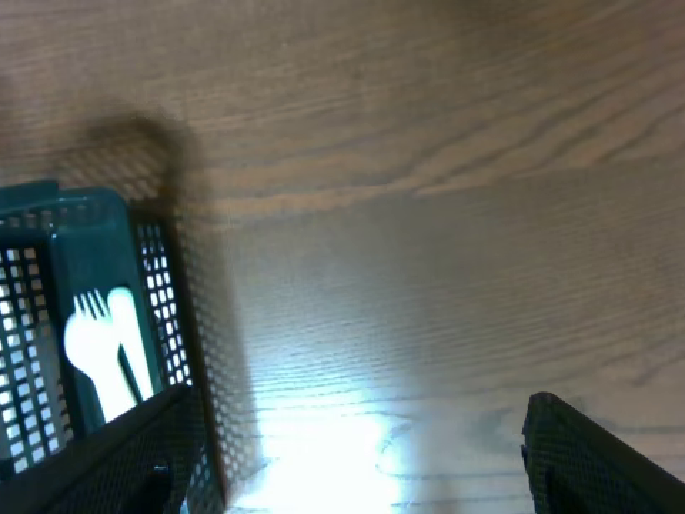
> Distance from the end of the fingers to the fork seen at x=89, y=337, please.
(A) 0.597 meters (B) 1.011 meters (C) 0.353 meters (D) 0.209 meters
(C) 0.353 meters
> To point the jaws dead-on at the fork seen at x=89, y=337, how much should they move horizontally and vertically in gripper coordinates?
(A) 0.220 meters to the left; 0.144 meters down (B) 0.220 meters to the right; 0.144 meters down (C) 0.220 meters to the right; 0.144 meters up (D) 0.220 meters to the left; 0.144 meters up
(A) 0.220 meters to the left; 0.144 meters down
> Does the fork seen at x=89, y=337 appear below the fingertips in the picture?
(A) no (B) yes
(A) no
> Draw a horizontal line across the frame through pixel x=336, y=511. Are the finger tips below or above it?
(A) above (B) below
(A) above
